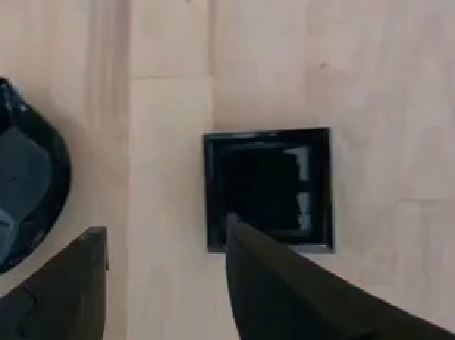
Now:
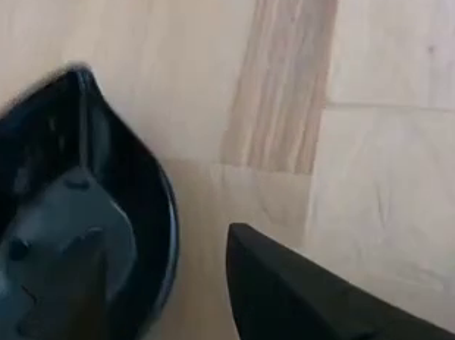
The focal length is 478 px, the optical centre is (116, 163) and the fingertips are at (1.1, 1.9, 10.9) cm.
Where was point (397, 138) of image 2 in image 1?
[162, 92]
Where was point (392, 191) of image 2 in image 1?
[163, 120]
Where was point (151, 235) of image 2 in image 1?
[58, 162]
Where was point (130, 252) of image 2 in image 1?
[49, 170]
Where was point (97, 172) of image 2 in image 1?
[22, 130]
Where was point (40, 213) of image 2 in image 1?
out of view
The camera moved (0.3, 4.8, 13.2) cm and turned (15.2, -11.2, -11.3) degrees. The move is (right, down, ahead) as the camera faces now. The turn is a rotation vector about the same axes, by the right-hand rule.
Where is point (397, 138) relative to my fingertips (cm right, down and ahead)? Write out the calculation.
Same point in image 1: (162, 92)
Lens distortion: small
With the camera's turn undone = (162, 92) rotated by (-15.2, 11.2, 11.3) degrees = (260, 239)
Shift in x = 260 - 397 = -137 px
Pixels from centre = 260 - 116 = 144 px
Depth = (focal length * move right - pixels from centre * move ahead) / shift = (478 * 0.3 - 144 * 13.2) / (-137) = (143.4 - 1900.8) / (-137) = -1757.4 / (-137) = 12.8 cm
Right of the camera = (x - centre x) * depth / focal length = (397 - 116) * 12.8 / 478 = 7.5 cm
Down from the camera = (y - centre y) * depth / focal length = (138 - 163) * 12.8 / 478 = -0.7 cm
Offset = (right, down, depth) - fingertips = (7.5, -0.7, 12.8) - (1.1, 1.9, 10.9) = (6.4, -2.6, 1.9) cm
Between the fingers? no
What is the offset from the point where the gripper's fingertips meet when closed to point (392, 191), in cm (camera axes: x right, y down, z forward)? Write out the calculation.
Same point in image 1: (163, 120)
Lens distortion: small
With the camera's turn undone = (163, 120) rotated by (-15.2, 11.2, 11.3) degrees = (257, 269)
Shift in x = 257 - 392 = -135 px
Pixels from centre = 257 - 116 = 141 px
Depth = (focal length * move right - pixels from centre * move ahead) / shift = (478 * 0.3 - 141 * 13.2) / (-135) = (143.4 - 1861.2) / (-135) = -1717.8 / (-135) = 12.7 cm
Right of the camera = (x - centre x) * depth / focal length = (392 - 116) * 12.7 / 478 = 7.3 cm
Down from the camera = (y - centre y) * depth / focal length = (191 - 163) * 12.7 / 478 = 0.7 cm
Offset = (right, down, depth) - fingertips = (7.3, 0.7, 12.7) - (1.1, 1.9, 10.9) = (6.2, -1.2, 1.8) cm
Between the fingers? no
